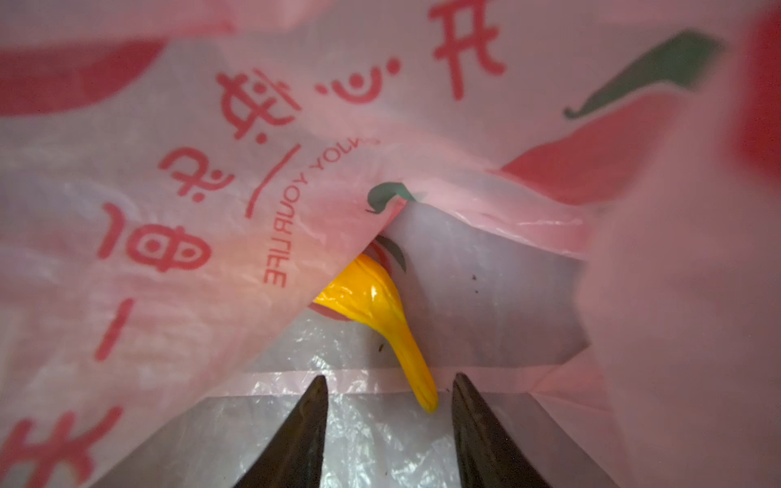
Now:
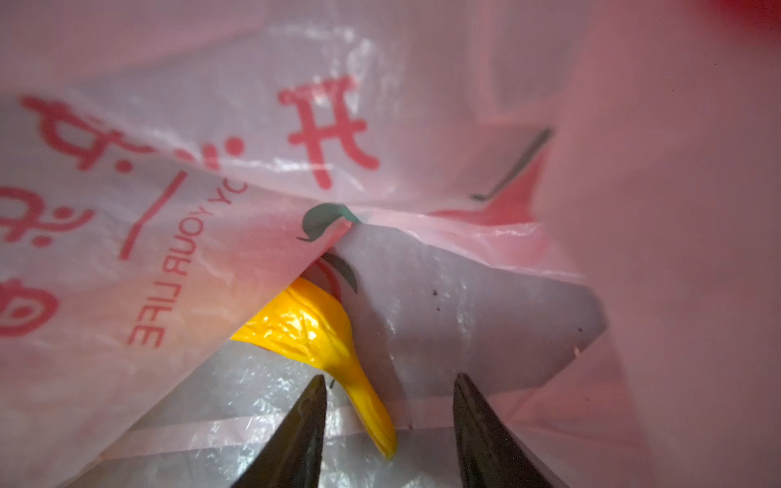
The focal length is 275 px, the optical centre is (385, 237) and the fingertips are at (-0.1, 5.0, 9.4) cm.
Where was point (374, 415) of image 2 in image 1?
[421, 374]
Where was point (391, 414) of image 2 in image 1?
[433, 376]
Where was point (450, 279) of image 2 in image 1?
[488, 267]
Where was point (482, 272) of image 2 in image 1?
[517, 263]
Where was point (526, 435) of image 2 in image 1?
[548, 405]
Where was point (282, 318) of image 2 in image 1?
[350, 284]
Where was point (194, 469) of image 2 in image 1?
[255, 412]
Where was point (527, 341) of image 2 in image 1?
[552, 324]
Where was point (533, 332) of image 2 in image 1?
[558, 316]
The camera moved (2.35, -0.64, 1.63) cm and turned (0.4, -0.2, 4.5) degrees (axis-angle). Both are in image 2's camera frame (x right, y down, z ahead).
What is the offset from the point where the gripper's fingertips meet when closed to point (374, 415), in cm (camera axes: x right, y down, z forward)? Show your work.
Match in image 1: (421, 374)
Lens distortion: small
Without the rotation = (421, 374) rotated by (-0.4, 0.2, -4.5) degrees = (433, 373)
Shift in x = 433 - 374 = 59 px
Pixels from centre = 433 - 385 = 48 px
Depth = (focal length * move right - pixels from centre * move ahead) / shift = (275 * 2.35 - 48 * 1.63) / 59 = (646.25 - 78.24) / 59 = 568.01 / 59 = 9.6 cm
Right of the camera: about -0.4 cm
Down from the camera: about 5.9 cm
From the fingertips = (right, down, depth) - fingertips = (-0.4, 5.9, 9.6) - (-0.1, 5.0, 9.4) = (-0.3, 0.9, 0.2) cm
Between the fingers? yes
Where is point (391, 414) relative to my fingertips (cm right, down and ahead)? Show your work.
Match in image 1: (433, 376)
Lens distortion: small
Without the rotation = (433, 376) rotated by (-0.4, 0.2, -4.5) degrees = (445, 374)
Shift in x = 445 - 391 = 54 px
Pixels from centre = 445 - 385 = 60 px
Depth = (focal length * move right - pixels from centre * move ahead) / shift = (275 * 2.35 - 60 * 1.63) / 54 = (646.25 - 97.8) / 54 = 548.45 / 54 = 10.2 cm
Right of the camera: about 0.2 cm
Down from the camera: about 6.2 cm
From the fingertips = (right, down, depth) - fingertips = (0.2, 6.2, 10.2) - (-0.1, 5.0, 9.4) = (0.3, 1.2, 0.8) cm
Between the fingers? maybe
